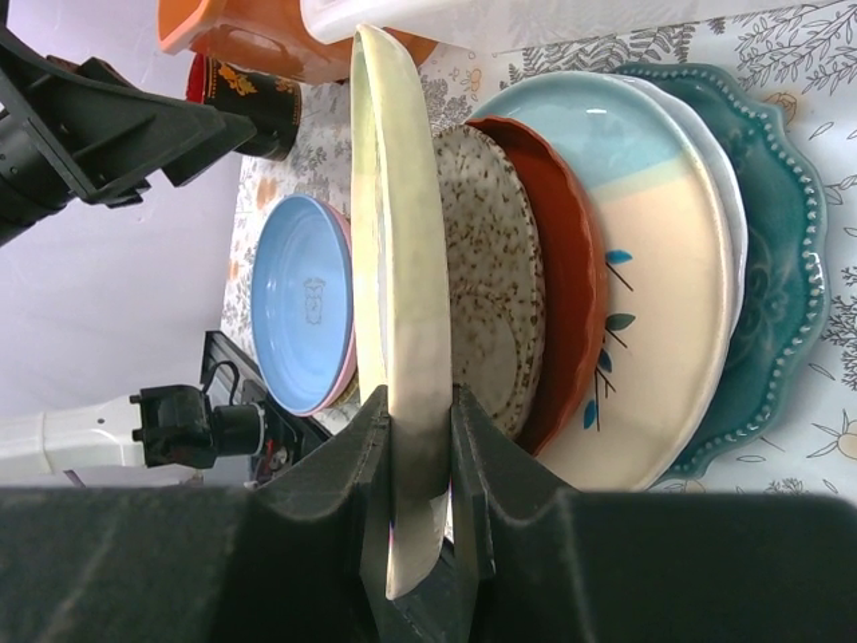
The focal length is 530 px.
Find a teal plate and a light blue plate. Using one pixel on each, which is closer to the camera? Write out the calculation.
Teal plate: at (786, 298), depth ~ 19.0 cm
Light blue plate: at (301, 302), depth ~ 51.3 cm
Comparison: 19.0 < 51.3
Closer: teal plate
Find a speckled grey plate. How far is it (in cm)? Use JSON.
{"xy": [492, 235], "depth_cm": 25.0}
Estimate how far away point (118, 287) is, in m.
0.800
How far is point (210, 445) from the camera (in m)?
0.587
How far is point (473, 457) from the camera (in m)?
0.091
